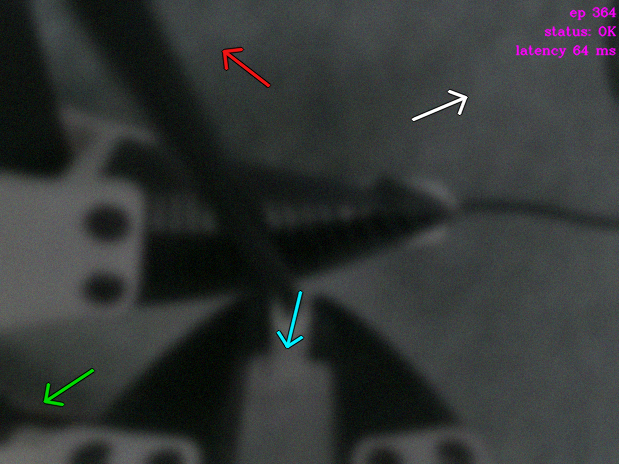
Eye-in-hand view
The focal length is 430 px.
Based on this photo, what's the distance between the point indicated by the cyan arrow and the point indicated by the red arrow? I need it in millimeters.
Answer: Looks like 139 mm.
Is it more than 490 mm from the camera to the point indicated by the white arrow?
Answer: no
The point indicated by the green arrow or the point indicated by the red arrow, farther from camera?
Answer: Farther: the point indicated by the green arrow
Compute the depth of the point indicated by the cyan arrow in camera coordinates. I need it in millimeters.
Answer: It's 113 mm away.
